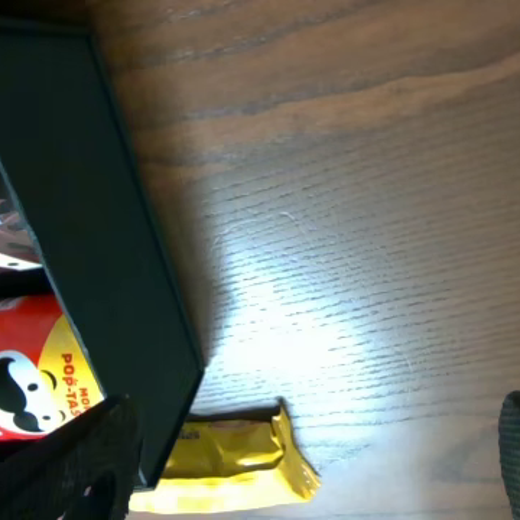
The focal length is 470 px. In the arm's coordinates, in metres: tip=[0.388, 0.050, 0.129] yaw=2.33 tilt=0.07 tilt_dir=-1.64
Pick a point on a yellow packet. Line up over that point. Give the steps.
Yellow packet: pixel (237, 468)
Going straight down, the gripper lands at: (328, 222)
Error right in the picture ~ -0.047 m
Error up in the picture ~ -0.136 m
Picture right, in the arm's axes = (cos(yaw), sin(yaw)) = (cos(2.33), sin(2.33)) = (-0.688, 0.725)
Picture up, in the arm's axes = (-sin(yaw), cos(yaw)) = (-0.725, -0.688)
Move = error right * picture right + error up * picture up = -0.047 * (-0.688, 0.725) + (-0.136) * (-0.725, -0.688) = (0.131, 0.059) m
New position = tip + move = (0.388, 0.050) + (0.131, 0.059) = (0.519, 0.109) m
Length of the move = sqrt(0.131**2 + 0.059**2) = 0.144 m
Lined up to begin with (within 0.02 m)? 0.144 >= 0.02, so no
